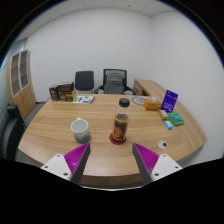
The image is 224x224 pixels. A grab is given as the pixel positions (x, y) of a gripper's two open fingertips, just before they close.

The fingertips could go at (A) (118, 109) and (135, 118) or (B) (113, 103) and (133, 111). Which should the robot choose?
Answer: B

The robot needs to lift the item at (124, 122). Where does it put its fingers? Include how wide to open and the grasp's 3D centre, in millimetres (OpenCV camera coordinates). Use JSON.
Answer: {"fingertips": [[114, 107], [133, 108]], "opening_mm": 74, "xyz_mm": [45, -13, 336]}

